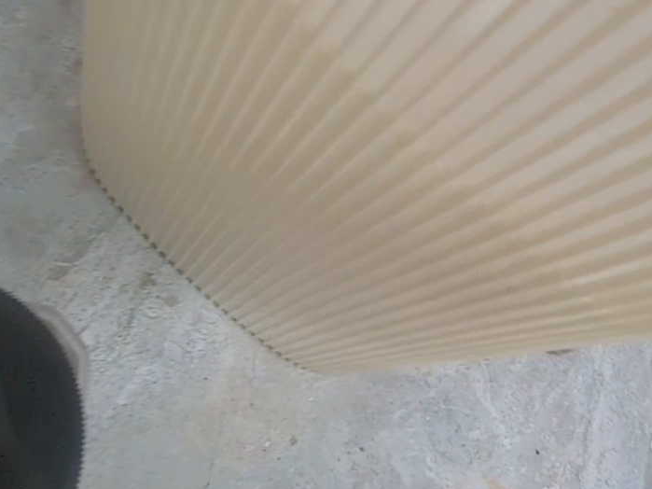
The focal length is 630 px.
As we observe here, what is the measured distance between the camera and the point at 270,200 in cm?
18.7

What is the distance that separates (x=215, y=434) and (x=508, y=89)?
227mm

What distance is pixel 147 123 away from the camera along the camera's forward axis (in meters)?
0.212

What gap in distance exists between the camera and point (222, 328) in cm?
30.3

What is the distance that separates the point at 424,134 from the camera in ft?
0.404

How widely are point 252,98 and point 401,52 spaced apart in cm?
5.3

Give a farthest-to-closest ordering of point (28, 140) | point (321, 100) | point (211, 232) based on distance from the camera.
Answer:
point (28, 140), point (211, 232), point (321, 100)

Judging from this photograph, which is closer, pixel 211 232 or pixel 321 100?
pixel 321 100

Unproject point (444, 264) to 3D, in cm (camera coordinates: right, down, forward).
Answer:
(3.0, 0.5, 15.6)

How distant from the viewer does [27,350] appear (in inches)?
6.61

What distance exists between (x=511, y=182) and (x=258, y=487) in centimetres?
21.4

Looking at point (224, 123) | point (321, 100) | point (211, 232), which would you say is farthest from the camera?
point (211, 232)

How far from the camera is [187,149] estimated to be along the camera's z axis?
0.203m

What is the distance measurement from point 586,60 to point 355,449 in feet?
0.837

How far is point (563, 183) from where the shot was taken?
0.361 ft

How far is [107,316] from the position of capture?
0.942 feet

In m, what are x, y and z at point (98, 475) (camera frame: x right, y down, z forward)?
(-0.083, 0.080, 0.273)

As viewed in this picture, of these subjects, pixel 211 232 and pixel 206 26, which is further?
pixel 211 232

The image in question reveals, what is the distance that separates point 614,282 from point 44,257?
235mm

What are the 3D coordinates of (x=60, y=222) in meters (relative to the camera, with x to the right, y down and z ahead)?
(-0.108, -0.011, 0.289)

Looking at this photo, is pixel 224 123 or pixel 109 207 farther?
pixel 109 207

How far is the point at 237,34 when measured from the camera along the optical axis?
0.457 feet

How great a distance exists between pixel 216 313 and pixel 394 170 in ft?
0.596
